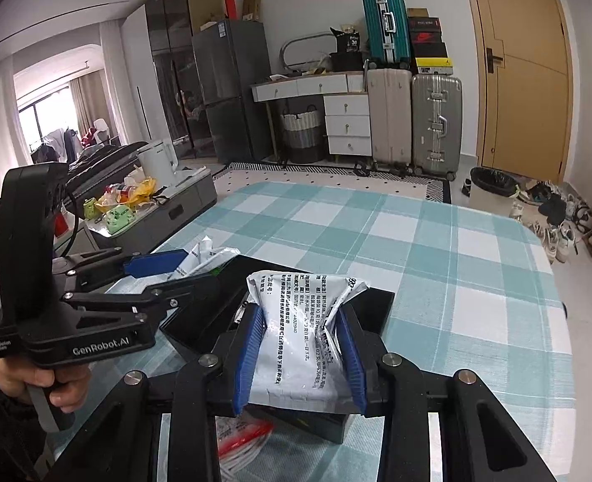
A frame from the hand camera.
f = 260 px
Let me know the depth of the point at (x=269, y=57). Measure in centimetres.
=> ~203.2 centimeters
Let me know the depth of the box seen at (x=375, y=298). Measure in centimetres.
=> ~20.8 centimeters
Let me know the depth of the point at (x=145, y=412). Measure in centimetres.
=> ~5.4 centimeters
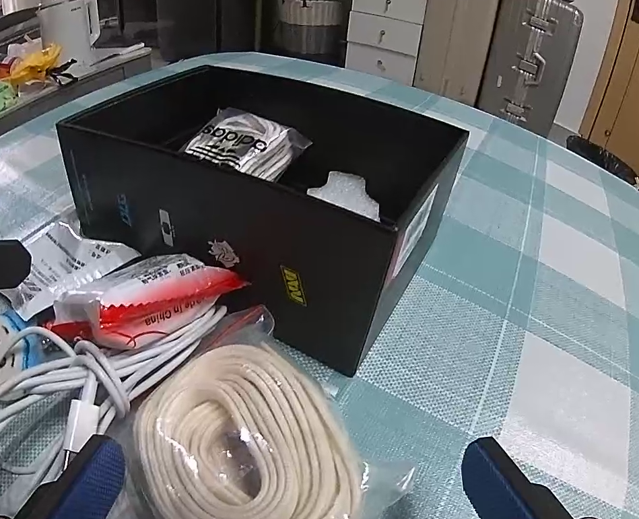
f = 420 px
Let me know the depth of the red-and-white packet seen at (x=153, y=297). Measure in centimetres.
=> ~12.5 centimeters
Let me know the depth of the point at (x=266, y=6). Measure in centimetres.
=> ~198.8 centimeters
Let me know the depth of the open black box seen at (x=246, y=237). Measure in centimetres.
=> ~15.1 centimeters
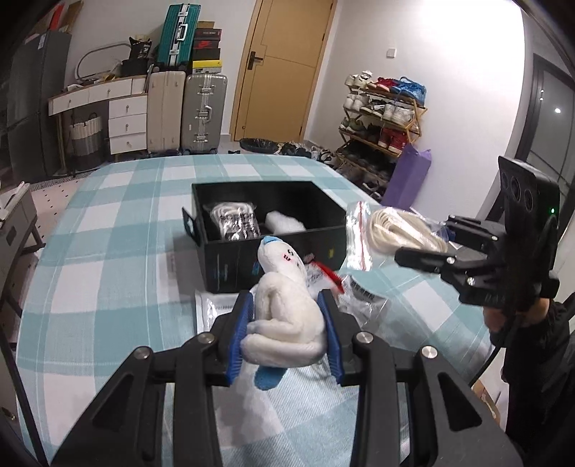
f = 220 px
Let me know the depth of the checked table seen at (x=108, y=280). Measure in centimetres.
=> ~18.8 centimeters
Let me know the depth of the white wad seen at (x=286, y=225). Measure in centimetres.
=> ~30.5 centimeters
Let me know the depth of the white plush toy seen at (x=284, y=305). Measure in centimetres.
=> ~9.6 centimeters
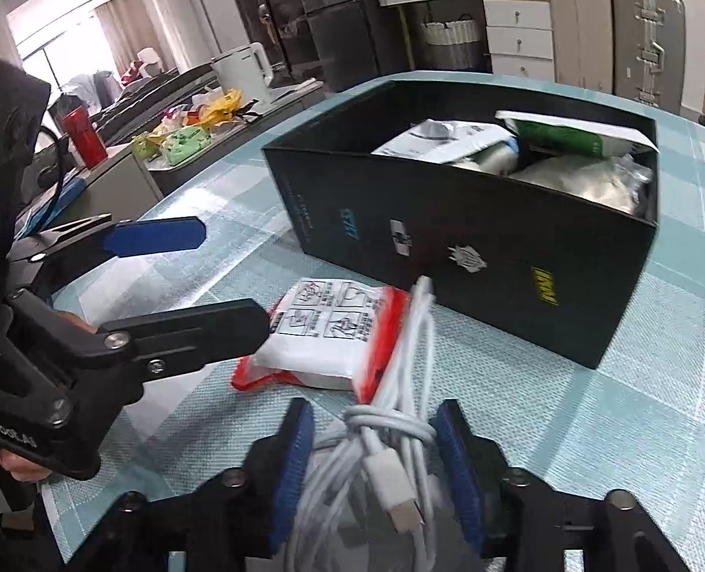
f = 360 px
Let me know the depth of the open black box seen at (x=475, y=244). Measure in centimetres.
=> ~12.6 centimeters
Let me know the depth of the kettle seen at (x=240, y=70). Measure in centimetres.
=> ~94.9 centimeters
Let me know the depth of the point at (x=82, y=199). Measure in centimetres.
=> ~58.4 centimeters
